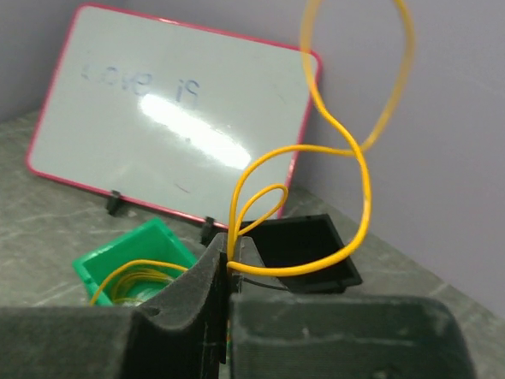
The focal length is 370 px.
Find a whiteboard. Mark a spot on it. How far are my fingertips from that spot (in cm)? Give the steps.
Where the fingertips would meet: pixel (235, 245), depth ≈ 14.9 cm
Whiteboard: pixel (178, 97), depth ≈ 58.5 cm
Forward = object depth - fingertip depth = 58.5 - 14.9 = 43.6 cm
Right of the fingertips ≈ -10.7 cm
Down from the fingertips ≈ -17.7 cm
Straight-line distance = √(forward² + right² + down²) = √(43.6² + (-10.7)² + (-17.7)²) = 48.3 cm
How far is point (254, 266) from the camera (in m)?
0.107
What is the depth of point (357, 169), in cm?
62.2
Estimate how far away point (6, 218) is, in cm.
54.2
